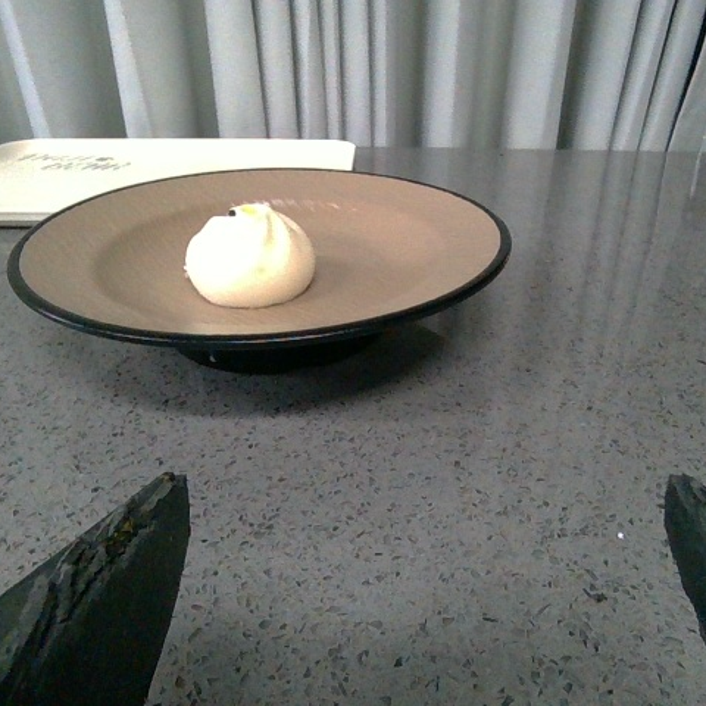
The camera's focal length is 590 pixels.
Prompt: If the photo were mistakenly rotated 180 degrees and then flipped left-to-right, which side of centre would the bun be on, right or left? Answer in JSON.
Response: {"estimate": "left"}

Prompt: Looking at a transparency of this image from the side where it reads correctly, is the bun to the left or right? Answer in JSON.
Response: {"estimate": "left"}

